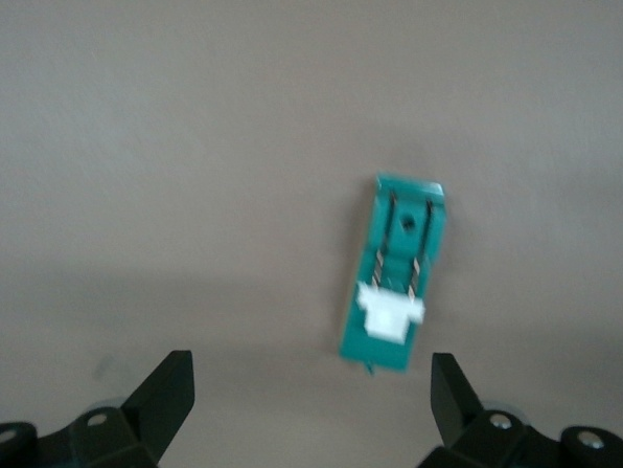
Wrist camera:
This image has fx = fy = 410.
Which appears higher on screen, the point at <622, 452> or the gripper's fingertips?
the gripper's fingertips
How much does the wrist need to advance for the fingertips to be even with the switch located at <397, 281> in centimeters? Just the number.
8.0
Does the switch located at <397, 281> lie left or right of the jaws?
right
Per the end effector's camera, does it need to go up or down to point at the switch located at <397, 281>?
up
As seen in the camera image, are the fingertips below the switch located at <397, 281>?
yes
